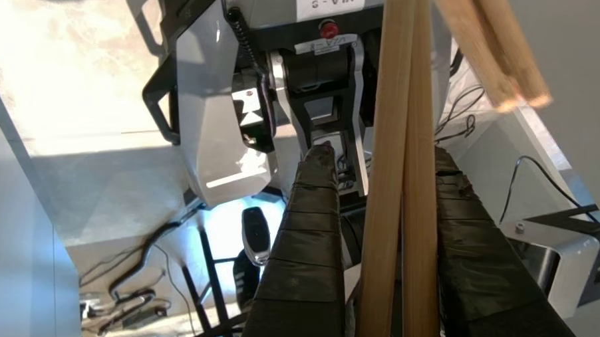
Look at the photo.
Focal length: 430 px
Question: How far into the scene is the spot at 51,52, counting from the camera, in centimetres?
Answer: About 86.1 cm

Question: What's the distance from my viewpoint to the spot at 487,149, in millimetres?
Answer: About 1600 mm

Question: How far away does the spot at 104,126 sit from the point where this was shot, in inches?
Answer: About 42.0 in

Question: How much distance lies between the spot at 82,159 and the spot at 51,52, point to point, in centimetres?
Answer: About 36.4 cm

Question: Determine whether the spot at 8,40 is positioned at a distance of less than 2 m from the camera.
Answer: Yes

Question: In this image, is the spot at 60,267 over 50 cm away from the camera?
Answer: Yes

